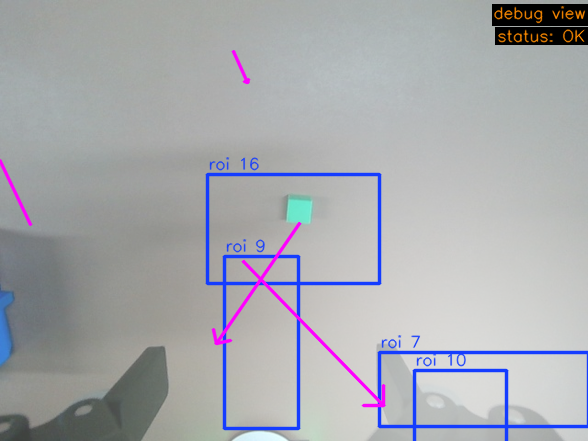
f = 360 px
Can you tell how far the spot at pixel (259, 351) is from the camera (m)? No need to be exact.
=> About 0.63 m.
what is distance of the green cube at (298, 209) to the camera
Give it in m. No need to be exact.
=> Roughly 0.52 m from the viewpoint.
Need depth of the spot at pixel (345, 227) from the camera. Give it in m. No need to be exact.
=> 0.56 m from the camera.
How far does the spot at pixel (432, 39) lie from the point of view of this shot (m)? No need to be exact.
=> Around 0.48 m.
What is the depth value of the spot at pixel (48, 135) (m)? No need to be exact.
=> It's about 0.52 m away.
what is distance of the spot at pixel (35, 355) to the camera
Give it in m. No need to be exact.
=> Around 0.63 m.
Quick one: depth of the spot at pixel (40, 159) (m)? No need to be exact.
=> Approximately 0.53 m.
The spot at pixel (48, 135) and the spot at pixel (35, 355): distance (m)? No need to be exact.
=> Estimated: 0.40 m.
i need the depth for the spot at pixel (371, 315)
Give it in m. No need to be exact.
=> The spot at pixel (371, 315) sits about 0.61 m away.
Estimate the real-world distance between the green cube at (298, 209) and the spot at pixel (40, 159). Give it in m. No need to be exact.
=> Roughly 0.39 m.
